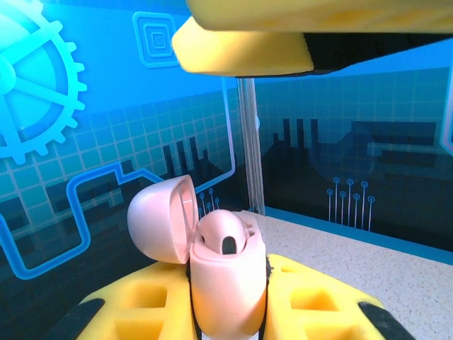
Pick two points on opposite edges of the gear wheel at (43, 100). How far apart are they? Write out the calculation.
True size ≈ 23.5 cm
Opposite edges: (43, 16), (43, 155)
Size in pixels = 155 − 16 = 139 px
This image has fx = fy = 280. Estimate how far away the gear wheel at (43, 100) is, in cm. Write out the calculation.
Distance = focal length × true size ÷ size in pixels = 280 × 23.5 ÷ 139 = 47.3 cm
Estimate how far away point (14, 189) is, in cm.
45.7
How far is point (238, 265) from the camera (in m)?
0.06
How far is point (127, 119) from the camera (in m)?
0.59
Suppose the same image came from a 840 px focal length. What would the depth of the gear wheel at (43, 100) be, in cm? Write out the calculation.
Distance = focal length × true size ÷ size in pixels = 840 × 23.5 ÷ 139 = 142.0 cm
